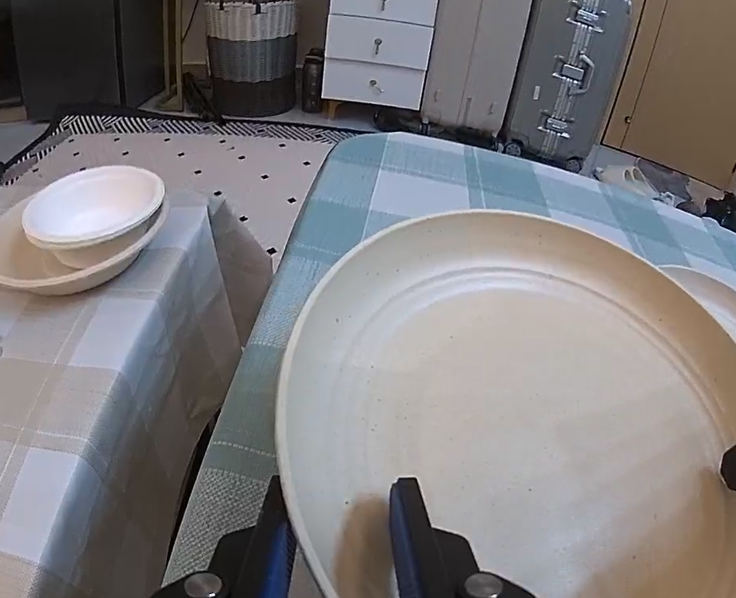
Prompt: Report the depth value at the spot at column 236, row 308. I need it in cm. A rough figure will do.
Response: 72

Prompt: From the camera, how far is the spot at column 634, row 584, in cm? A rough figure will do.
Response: 13

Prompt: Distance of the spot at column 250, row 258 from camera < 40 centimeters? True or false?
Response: false

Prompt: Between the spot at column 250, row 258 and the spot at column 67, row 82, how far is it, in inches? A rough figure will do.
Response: 77

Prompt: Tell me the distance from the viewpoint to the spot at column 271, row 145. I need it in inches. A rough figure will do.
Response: 74

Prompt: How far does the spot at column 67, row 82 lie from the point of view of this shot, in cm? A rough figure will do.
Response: 185

